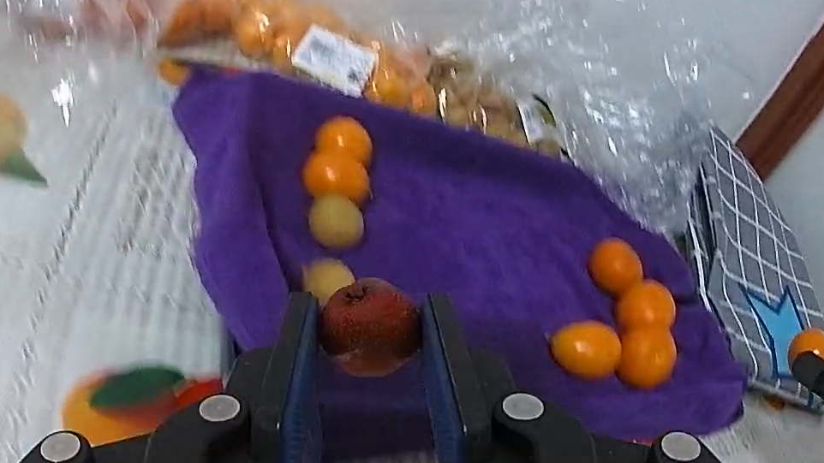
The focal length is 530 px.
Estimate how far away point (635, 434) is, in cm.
24.2
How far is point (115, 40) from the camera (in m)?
0.297
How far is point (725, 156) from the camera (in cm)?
49.8
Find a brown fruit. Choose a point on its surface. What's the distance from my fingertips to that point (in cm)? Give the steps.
Where the fingertips would meet: at (368, 310), depth ≈ 13.1 cm
Brown fruit: at (368, 323), depth ≈ 11.3 cm
Forward = object depth - fingertip depth = 11.3 - 13.1 = -1.8 cm
Right of the fingertips ≈ 0.0 cm
Down from the fingertips ≈ -0.2 cm
Distance = √(forward² + right² + down²) = √((-1.8)² + 0.0² + (-0.2)²) = 1.8 cm
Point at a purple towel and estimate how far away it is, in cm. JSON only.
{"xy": [497, 227], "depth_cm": 34.9}
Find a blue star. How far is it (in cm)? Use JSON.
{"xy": [778, 319], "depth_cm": 39.0}
